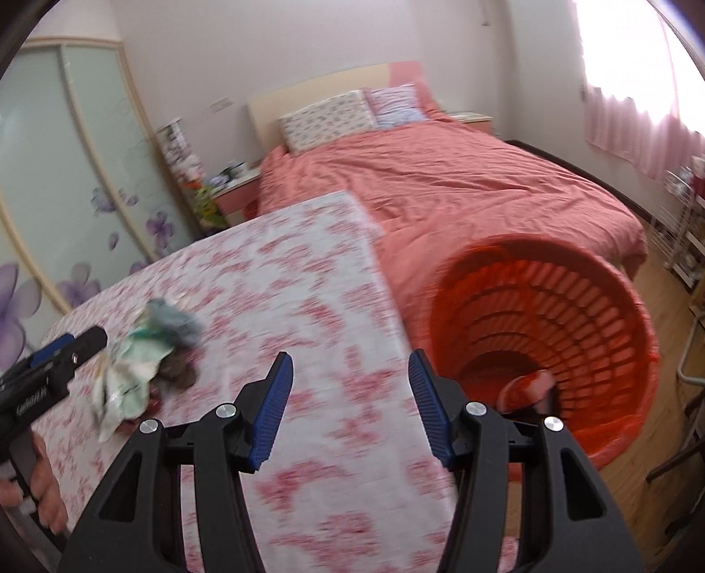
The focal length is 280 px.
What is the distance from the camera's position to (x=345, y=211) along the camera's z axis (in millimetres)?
415

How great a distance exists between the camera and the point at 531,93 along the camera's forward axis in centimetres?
176.1

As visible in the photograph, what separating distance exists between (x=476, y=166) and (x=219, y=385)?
4.063 feet

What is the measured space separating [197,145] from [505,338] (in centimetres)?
243.2

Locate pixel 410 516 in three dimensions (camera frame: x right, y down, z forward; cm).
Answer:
(3.6, 14.2, 12.3)

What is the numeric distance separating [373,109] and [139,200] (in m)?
1.836

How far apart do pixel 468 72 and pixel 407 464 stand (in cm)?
294.2

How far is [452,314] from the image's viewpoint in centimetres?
31.7

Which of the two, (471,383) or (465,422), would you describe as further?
(471,383)

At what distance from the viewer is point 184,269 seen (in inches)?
16.69

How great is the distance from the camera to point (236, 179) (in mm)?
1850

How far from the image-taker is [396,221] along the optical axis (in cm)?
83.1

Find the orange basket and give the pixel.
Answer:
(611, 319)

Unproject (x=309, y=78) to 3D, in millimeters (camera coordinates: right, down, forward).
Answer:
(-336, -1653, 1714)

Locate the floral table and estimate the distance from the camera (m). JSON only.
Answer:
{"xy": [308, 310], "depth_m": 0.277}

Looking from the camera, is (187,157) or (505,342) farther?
(187,157)

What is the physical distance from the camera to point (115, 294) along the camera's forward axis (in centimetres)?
46.3

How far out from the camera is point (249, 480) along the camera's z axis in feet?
0.522

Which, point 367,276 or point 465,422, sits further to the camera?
point 367,276
